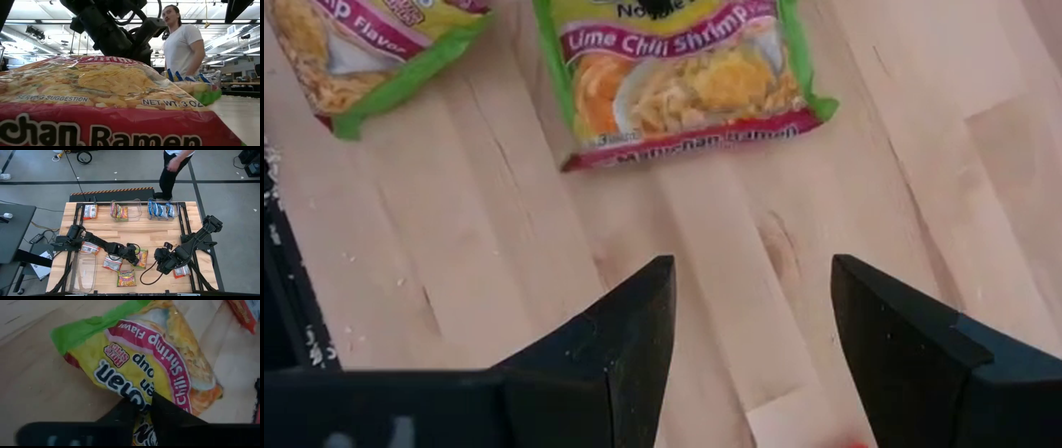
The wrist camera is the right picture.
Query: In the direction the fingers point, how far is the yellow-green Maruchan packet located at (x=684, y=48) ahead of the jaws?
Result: 15.2cm
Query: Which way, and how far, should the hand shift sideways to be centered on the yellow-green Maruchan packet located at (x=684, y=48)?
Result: Left 2.7cm
